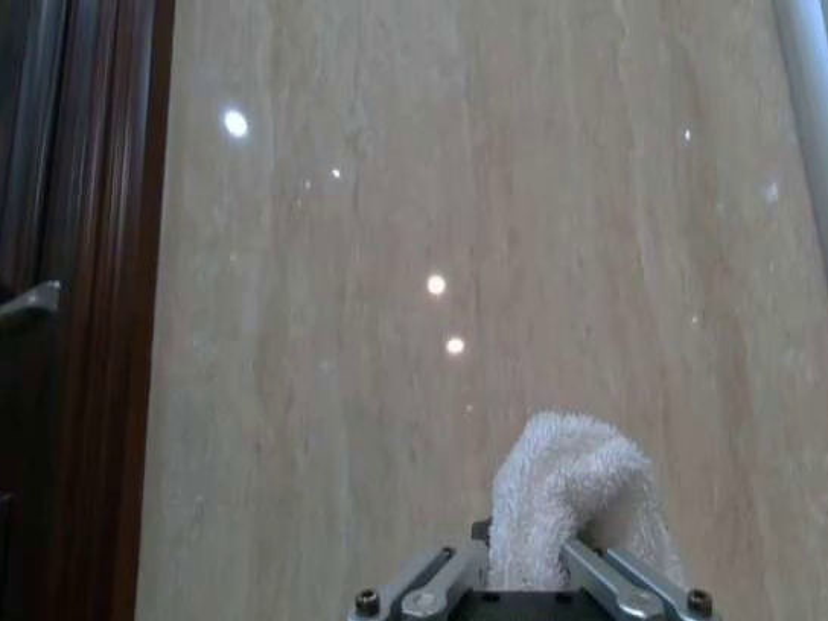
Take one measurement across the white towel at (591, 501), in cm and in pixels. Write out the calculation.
True size: about 6.0 cm
Edge pixels: (493, 501), (659, 501)
Size in pixels = 659 - 493 = 166 px
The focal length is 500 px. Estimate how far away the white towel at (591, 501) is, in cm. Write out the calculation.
Depth = focal length * true size / size in pixels = 500 * 6.0 / 166 = 18.1 cm
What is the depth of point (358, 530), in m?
0.317
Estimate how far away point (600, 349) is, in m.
0.336
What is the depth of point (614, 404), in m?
0.327
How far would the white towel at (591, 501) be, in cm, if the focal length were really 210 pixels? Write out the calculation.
Depth = focal length * true size / size in pixels = 210 * 6.0 / 166 = 7.6 cm
